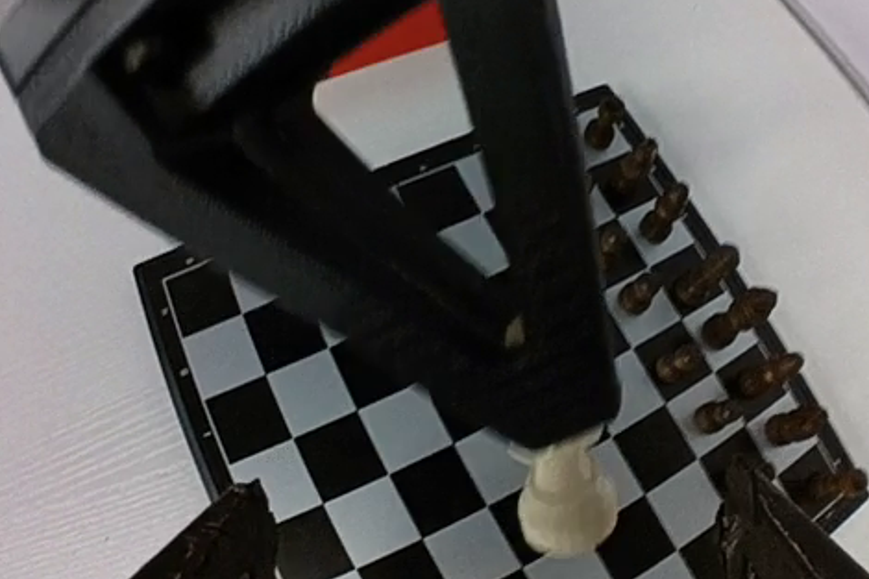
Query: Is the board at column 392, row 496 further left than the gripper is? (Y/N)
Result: Y
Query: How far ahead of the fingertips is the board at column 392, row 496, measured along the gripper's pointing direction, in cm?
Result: 10.6 cm
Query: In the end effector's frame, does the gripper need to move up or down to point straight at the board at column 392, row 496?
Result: down
